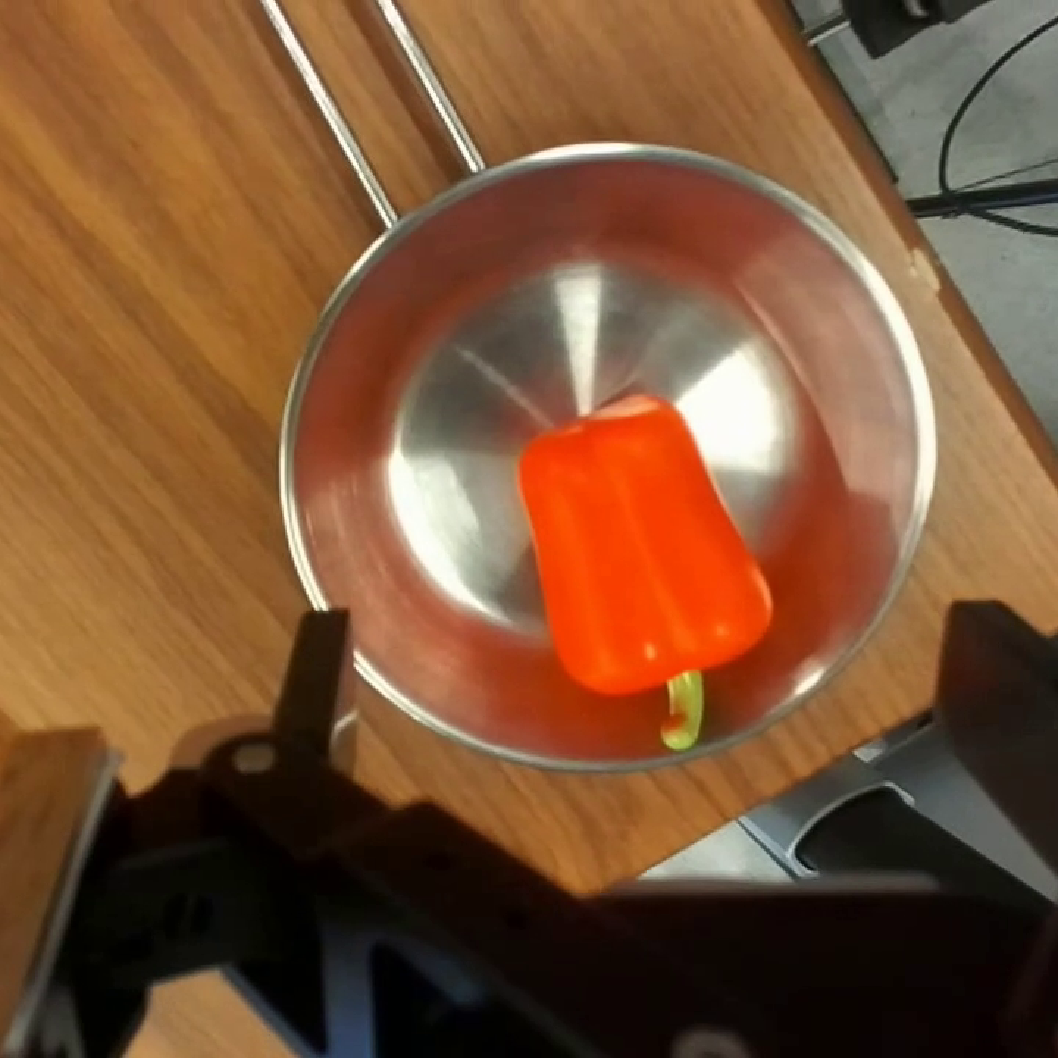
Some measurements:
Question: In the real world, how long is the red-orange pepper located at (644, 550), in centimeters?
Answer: 6.9 centimetres.

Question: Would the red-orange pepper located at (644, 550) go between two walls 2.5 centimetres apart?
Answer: No.

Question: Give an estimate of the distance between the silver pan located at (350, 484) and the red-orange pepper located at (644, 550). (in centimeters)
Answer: 7.1 centimetres.

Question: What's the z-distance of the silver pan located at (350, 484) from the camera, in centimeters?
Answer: 25.1 centimetres.

